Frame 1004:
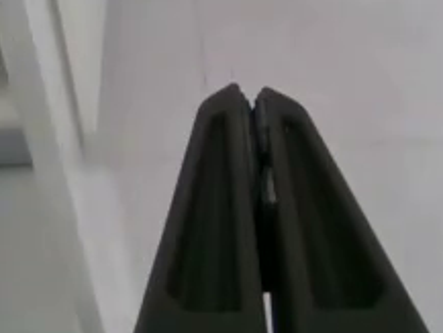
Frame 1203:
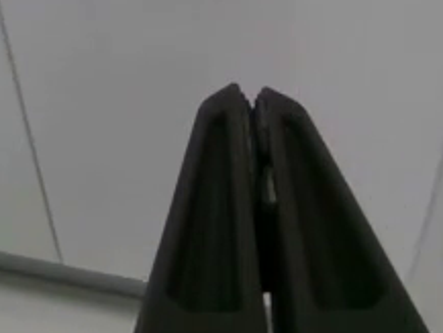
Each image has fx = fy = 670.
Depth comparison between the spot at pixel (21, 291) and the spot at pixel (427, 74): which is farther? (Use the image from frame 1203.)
The spot at pixel (21, 291).
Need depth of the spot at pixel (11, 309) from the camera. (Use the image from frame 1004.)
83.3cm.
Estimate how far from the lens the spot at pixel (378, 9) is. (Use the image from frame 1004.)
121.7cm.
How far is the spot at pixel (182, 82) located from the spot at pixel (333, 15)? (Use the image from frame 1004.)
31.9cm.
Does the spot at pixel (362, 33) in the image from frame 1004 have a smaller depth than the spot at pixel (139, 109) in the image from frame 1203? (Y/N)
N.
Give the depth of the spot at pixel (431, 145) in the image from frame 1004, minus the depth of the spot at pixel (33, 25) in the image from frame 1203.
43.0cm.
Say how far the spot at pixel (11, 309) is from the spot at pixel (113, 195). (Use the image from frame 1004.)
20.8cm.
